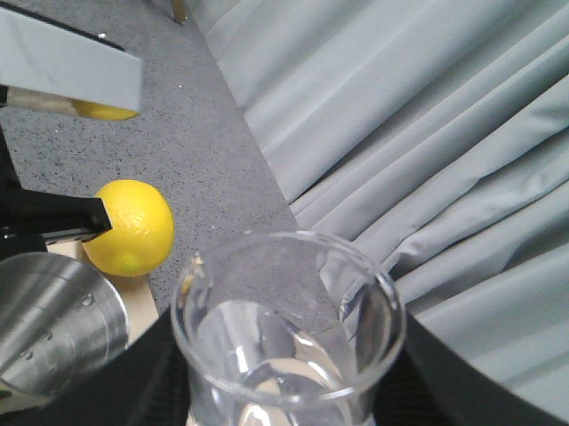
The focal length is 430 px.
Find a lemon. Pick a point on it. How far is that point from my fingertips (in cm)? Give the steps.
Where the fingertips would meet: at (290, 321), depth ≈ 11.7 cm
Lemon: at (129, 250), depth ≈ 30.1 cm
Forward = object depth − fingertip depth = 30.1 − 11.7 = 18.4 cm
Right of the fingertips ≈ -11.0 cm
Down from the fingertips ≈ 0.1 cm
Distance = √(forward² + right² + down²) = √(18.4² + (-11.0)² + 0.1²) = 21.4 cm
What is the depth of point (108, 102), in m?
0.147
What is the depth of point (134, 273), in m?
0.316
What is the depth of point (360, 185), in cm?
61.8
